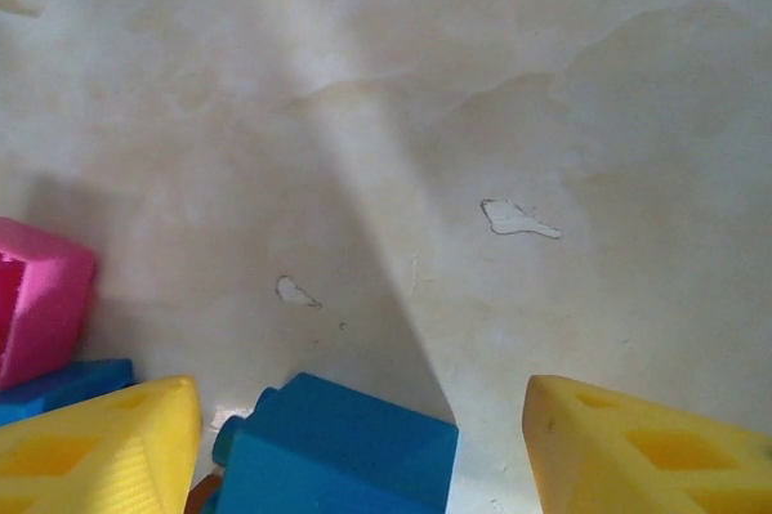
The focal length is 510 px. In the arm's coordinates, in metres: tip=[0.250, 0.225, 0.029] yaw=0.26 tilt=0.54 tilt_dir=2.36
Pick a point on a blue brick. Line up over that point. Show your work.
Blue brick: at (334, 450)
Going straight down, the gripper lands at: (389, 368)
Gap right in the image ≈ -0.004 m
Gap up in the image ≈ -0.008 m
Image right, in the arm's axes = (cos(yaw), sin(yaw)) = (cos(0.26), sin(0.26)) = (0.966, 0.257)
Image up, in the arm's axes = (-sin(yaw), cos(yaw)) = (-0.257, 0.966)
Move = gap right × image right + gap up × image up = -0.004 × (0.966, 0.257) + (-0.008) × (-0.257, 0.966) = (-0.002, -0.009) m
Target = tip + move = (0.250, 0.225) + (-0.002, -0.009) = (0.248, 0.216) m
Length of the move = √((-0.002)² + (-0.009)²) = 0.009 m
Lined up before the move (within 0.02 m)? 0.009 < 0.02, so yes
